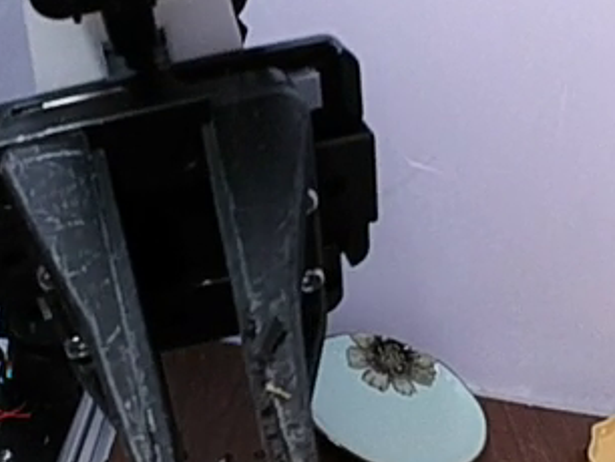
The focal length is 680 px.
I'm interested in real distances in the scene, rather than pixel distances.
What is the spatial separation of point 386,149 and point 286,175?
55.4 cm

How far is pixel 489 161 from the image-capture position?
68.2 centimetres

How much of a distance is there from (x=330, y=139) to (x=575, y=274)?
65.1 cm

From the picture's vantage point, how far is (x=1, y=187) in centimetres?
13.3

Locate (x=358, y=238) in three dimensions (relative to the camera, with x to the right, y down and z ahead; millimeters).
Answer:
(14, 2, 190)

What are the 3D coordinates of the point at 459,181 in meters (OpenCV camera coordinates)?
(0.156, -0.049, 0.690)

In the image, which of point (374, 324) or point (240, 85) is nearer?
point (240, 85)

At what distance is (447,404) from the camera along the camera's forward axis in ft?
2.208

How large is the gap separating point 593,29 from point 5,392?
63.4 cm

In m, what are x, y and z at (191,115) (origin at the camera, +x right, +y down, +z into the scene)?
(-0.024, -0.024, 0.139)

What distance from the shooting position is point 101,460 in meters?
0.497

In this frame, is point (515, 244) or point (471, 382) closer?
point (515, 244)

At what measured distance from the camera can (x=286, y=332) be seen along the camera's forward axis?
0.366ft

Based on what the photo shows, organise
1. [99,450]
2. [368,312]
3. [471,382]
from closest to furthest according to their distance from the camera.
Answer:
1. [99,450]
2. [368,312]
3. [471,382]

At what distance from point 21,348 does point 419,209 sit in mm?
412

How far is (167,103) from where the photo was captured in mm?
140

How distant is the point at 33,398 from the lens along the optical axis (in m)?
0.505

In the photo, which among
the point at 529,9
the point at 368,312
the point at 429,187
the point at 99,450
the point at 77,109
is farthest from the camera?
the point at 368,312

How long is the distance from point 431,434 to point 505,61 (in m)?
0.364

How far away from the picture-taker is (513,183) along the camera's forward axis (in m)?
0.694

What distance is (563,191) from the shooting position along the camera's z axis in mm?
700

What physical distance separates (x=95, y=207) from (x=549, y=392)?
81.7cm
